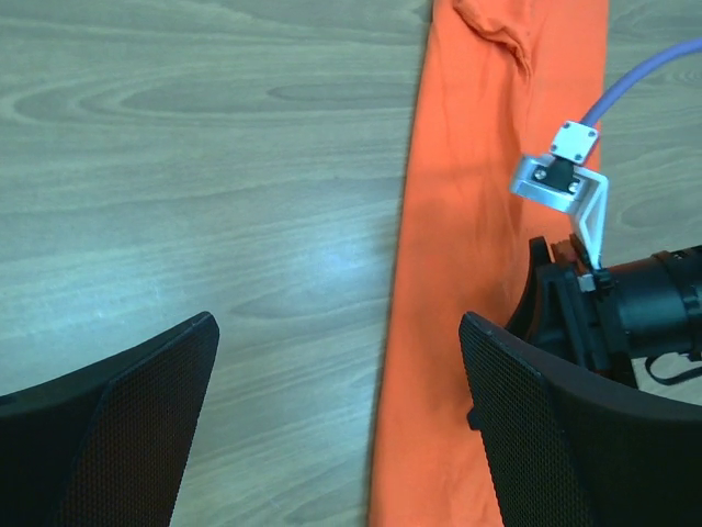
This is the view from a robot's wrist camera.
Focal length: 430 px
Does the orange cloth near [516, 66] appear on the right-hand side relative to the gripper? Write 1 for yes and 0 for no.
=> 1
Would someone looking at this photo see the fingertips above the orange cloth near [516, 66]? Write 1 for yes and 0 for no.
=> 0.
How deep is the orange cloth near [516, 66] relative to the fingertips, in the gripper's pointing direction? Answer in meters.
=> Still 0.315 m.
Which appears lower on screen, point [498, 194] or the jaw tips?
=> In the photo, the jaw tips appear lower than point [498, 194].
